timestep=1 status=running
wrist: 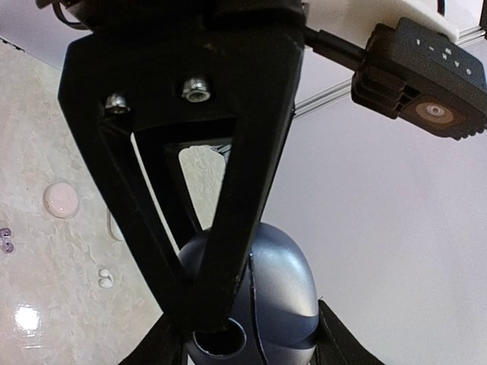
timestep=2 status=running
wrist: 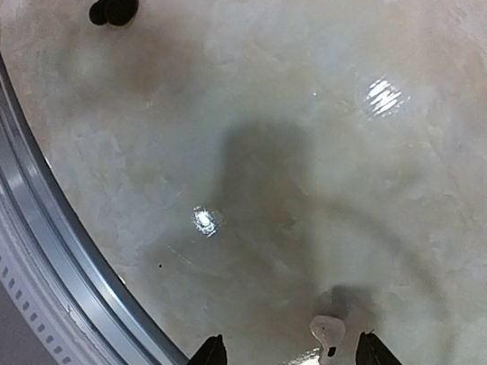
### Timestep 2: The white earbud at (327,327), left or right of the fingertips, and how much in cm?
Right: 1.8 centimetres

